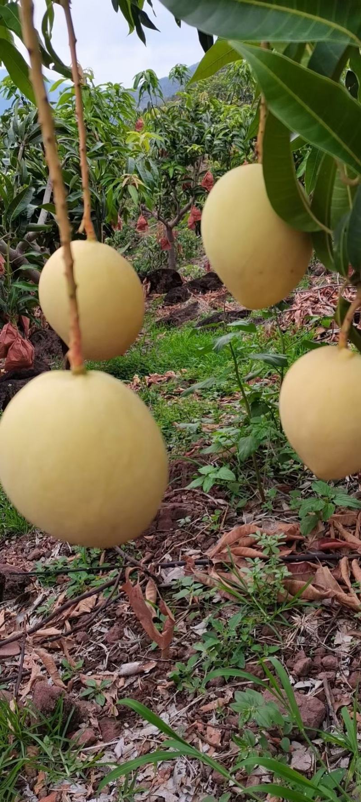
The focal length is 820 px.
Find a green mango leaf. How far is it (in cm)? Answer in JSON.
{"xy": [284, 178], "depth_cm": 58.9}
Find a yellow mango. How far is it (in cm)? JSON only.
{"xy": [251, 240], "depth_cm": 60.8}
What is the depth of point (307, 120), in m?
0.599
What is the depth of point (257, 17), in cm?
61.7
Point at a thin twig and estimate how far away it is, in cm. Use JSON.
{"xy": [261, 120], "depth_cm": 61.0}
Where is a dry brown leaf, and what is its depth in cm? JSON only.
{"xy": [147, 616], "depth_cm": 136.9}
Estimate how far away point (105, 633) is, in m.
1.508
